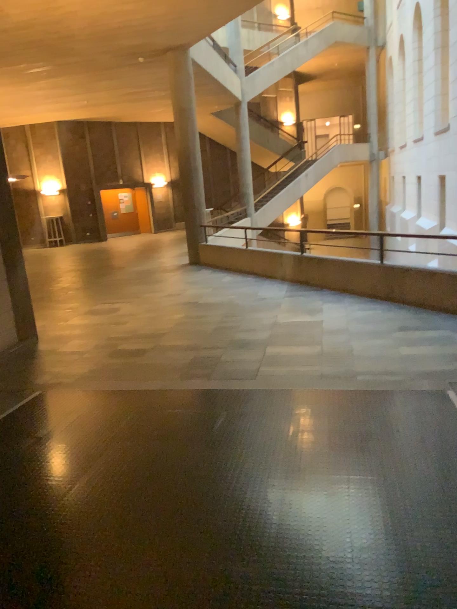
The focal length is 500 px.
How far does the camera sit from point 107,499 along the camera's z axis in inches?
108

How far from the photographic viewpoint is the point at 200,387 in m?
4.52

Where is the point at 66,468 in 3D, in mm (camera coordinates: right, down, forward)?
(-1008, 1072, 3135)

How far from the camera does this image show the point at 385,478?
2.79 meters

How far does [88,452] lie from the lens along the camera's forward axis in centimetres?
334

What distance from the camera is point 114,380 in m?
4.80

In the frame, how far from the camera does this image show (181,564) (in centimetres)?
221

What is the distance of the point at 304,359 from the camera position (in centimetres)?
495

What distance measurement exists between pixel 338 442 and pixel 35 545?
73.2 inches

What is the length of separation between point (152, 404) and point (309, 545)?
213 cm

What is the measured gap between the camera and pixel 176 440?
3434 millimetres

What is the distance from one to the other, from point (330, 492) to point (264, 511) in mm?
391

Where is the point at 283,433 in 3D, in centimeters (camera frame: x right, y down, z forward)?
(38, 93, 344)

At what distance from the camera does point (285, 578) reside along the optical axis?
2.07 m

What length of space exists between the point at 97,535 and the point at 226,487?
723 millimetres

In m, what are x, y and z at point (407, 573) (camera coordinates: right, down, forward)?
(0.74, 1.13, 2.05)
